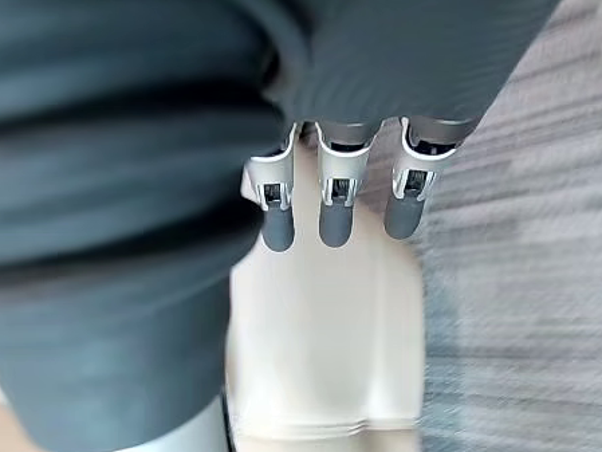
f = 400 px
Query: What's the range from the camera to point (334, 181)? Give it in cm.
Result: Roughly 16 centimetres from the viewpoint.
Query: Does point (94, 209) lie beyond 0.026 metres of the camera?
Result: Yes
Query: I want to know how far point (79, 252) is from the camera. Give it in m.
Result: Roughly 0.05 metres.
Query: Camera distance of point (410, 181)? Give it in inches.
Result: Maybe 6 inches.
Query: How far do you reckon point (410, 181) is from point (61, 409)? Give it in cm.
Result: Roughly 13 centimetres in a straight line.
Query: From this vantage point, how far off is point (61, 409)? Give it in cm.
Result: About 6 centimetres from the camera.
